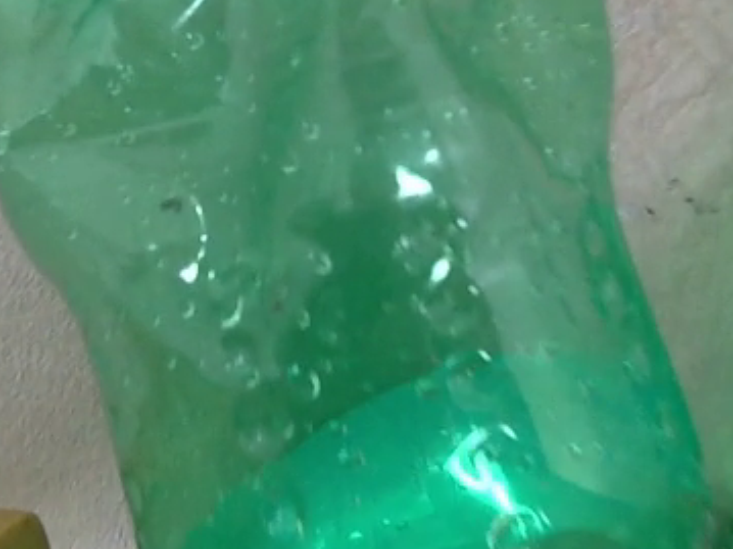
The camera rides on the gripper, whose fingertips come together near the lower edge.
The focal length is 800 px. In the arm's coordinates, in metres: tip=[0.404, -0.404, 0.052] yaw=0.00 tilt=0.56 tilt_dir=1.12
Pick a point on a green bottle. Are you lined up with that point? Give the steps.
Green bottle: at (354, 274)
Where the gripper would land: (392, 538)
Error right in the image ≈ -0.011 m
Error up in the image ≈ 0.031 m
Image right, in the arm's axes = (cos(yaw), sin(yaw)) = (cos(0.00), sin(0.00)) = (1.000, 0.000)
Image up, in the arm's axes = (-sin(yaw), cos(yaw)) = (0.000, 1.000)
Move = error right * image right + error up * image up = -0.011 * (1.000, 0.000) + 0.031 * (0.000, 1.000) = (-0.011, 0.031) m
New position = tip + move = (0.404, -0.404) + (-0.011, 0.031) = (0.393, -0.373) m
Distance to move = sqrt((-0.011)^2 + 0.031^2) = 0.033 m
Lined up (within 0.02 m)? 0.033 >= 0.02, so no
